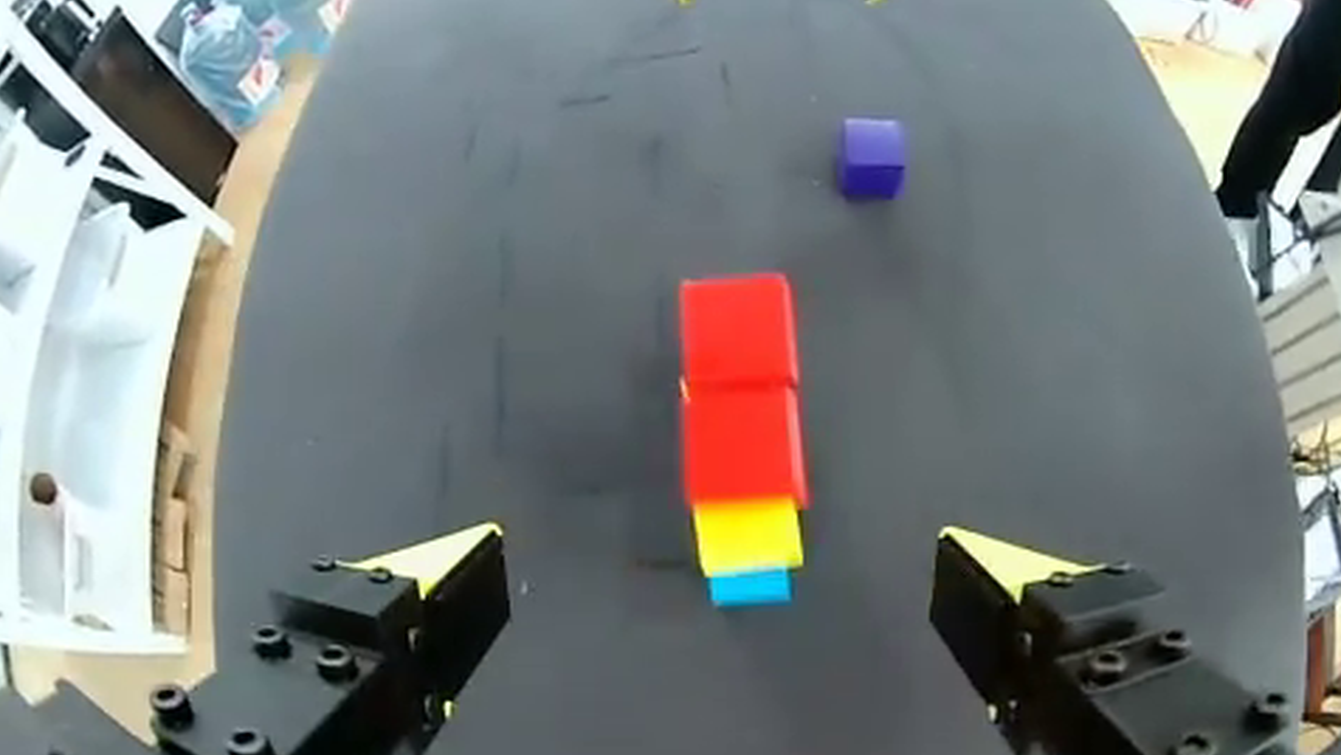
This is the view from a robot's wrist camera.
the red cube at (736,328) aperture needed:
30 millimetres
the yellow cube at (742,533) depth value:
167 millimetres
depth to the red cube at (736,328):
161 millimetres
